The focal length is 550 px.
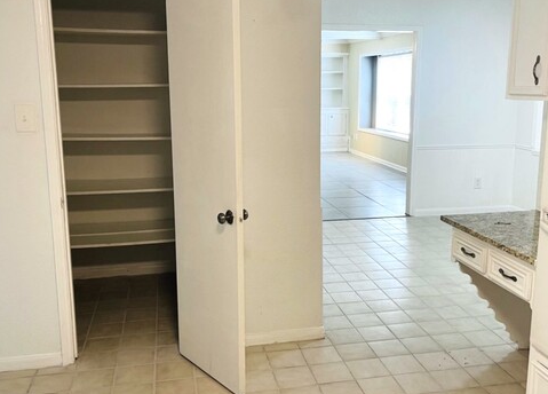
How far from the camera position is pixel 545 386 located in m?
2.09

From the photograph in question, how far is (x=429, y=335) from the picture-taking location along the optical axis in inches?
128

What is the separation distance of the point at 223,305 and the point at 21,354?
115 centimetres

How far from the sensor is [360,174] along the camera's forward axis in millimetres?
8889

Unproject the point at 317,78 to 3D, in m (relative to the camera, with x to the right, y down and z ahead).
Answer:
(0.23, -0.63, 2.91)

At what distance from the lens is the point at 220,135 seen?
2.45m

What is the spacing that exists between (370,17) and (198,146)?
141 inches

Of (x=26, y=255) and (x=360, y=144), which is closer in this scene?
(x=26, y=255)

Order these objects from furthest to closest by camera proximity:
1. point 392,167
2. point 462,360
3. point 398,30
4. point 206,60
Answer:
point 392,167, point 398,30, point 462,360, point 206,60

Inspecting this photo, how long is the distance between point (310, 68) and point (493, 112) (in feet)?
12.5

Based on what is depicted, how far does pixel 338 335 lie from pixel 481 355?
80cm

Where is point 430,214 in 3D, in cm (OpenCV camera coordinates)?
(174, 20, 608)

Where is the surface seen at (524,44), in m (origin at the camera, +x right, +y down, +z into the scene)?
(1.22, -0.74, 2.64)

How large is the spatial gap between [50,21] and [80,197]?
1.72 meters

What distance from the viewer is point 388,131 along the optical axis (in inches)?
390

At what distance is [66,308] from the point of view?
9.59 feet

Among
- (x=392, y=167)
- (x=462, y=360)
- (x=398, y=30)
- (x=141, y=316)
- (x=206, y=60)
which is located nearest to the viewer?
(x=206, y=60)

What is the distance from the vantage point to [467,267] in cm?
287

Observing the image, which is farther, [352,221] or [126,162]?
[352,221]

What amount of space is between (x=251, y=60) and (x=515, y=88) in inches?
53.0

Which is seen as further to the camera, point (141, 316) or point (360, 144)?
point (360, 144)

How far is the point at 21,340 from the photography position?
9.57 ft

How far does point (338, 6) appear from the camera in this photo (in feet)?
18.1
